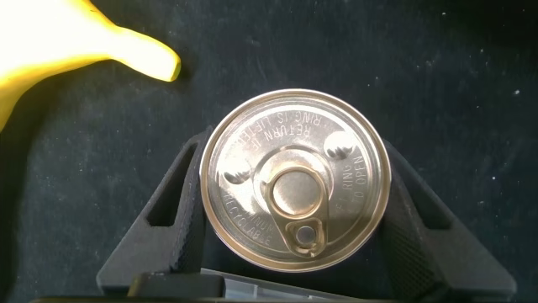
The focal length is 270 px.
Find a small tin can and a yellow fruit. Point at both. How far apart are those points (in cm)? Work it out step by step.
Small tin can: at (296, 167), depth ≈ 9.5 cm
Yellow fruit: at (59, 34), depth ≈ 9.5 cm
Offset across the image ≈ 9.6 cm
Depth offset = 9.5 − 9.5 = 0.0 cm
Total distance = √(offset across the image² + depth offset²) = √(9.6² + 0.0²) = 9.6 cm
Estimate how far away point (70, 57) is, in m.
0.100
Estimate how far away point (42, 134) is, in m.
0.128
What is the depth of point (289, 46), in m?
0.115
